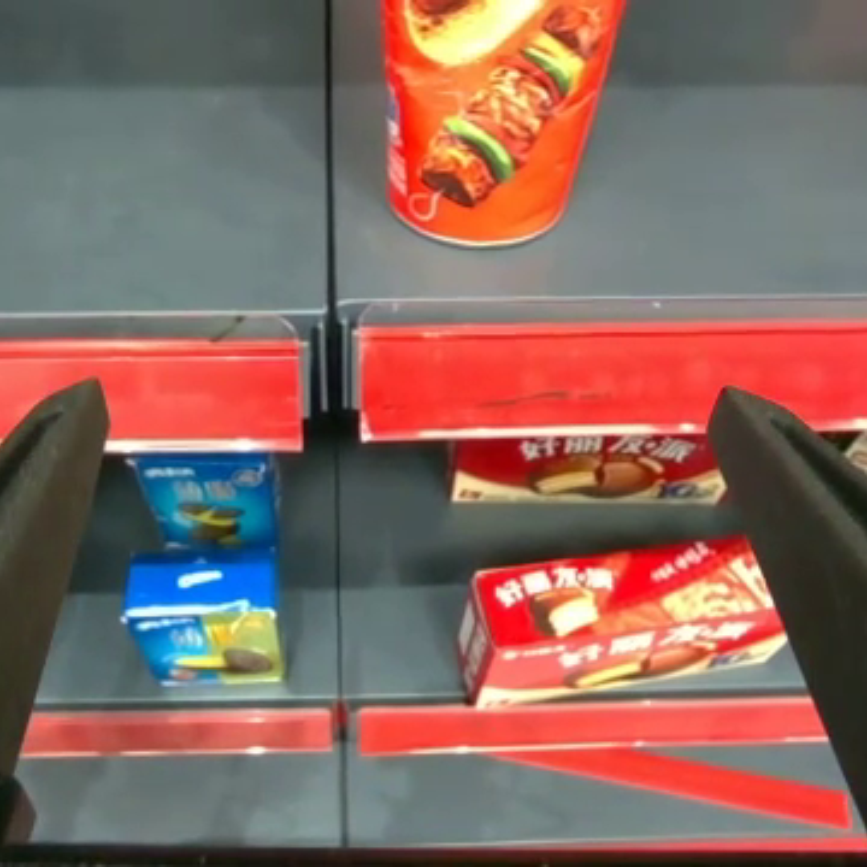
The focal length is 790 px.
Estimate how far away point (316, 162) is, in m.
0.319
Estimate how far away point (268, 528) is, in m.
0.595
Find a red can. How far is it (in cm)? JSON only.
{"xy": [502, 109], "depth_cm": 26.5}
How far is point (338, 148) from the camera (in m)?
0.324
